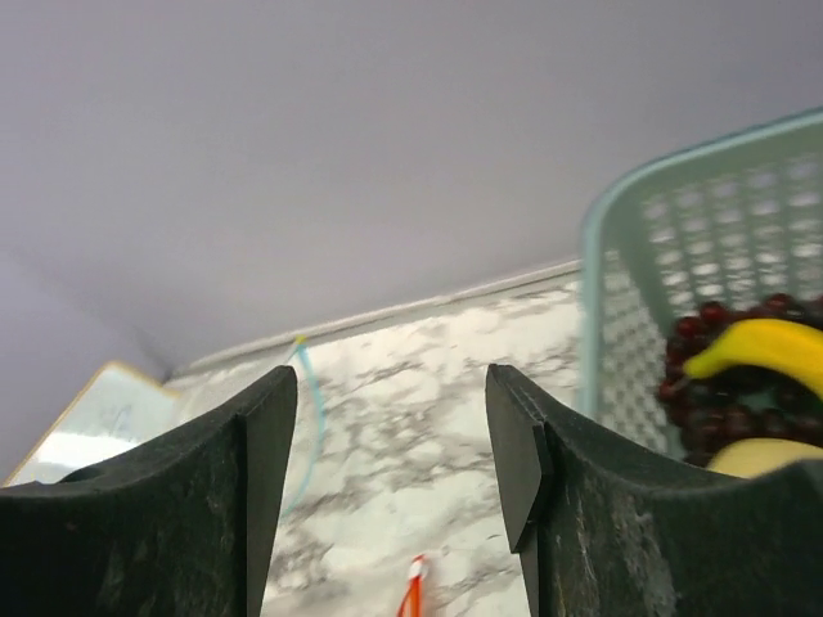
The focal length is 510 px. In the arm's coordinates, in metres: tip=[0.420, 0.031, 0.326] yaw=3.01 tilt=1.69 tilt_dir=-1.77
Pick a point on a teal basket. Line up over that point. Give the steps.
Teal basket: pixel (718, 221)
Spot straight below the gripper: below the picture
Offset right in the picture ≈ 0.155 m
Offset up in the picture ≈ 0.209 m
Picture right, in the arm's axes = (cos(yaw), sin(yaw)) = (cos(3.01), sin(3.01)) = (-0.991, 0.131)
Picture up, in the arm's axes = (-sin(yaw), cos(yaw)) = (-0.131, -0.991)
Move = offset right * picture right + offset up * picture up = 0.155 * (-0.991, 0.131) + 0.209 * (-0.131, -0.991) = (-0.181, -0.187) m
New position = tip + move = (0.420, 0.031) + (-0.181, -0.187) = (0.239, -0.156) m
Distance to move = sqrt((-0.181)^2 + (-0.187)^2) = 0.260 m
Lined up before the move (within 0.02 m)? 0.260 >= 0.02, so no
